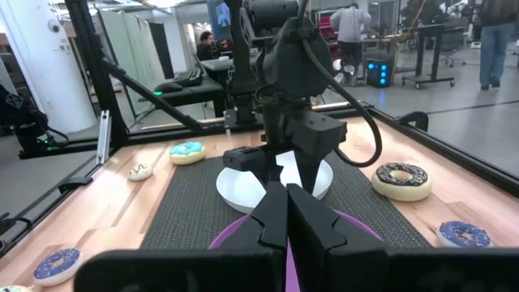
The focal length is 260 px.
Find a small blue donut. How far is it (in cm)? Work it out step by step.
Pixel: (190, 147)
Opposite edges: (172, 148), (202, 148)
Apparent size = 202 - 172 = 30 px
Physical size ≈ 7.1 cm
Depth = focal length * physical size / apparent size = 260 * 7.1 / 30 = 61.5 cm
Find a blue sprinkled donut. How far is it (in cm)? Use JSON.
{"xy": [58, 267], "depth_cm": 31.1}
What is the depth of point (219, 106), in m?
1.156
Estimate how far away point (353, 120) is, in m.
0.741
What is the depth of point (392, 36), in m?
3.689
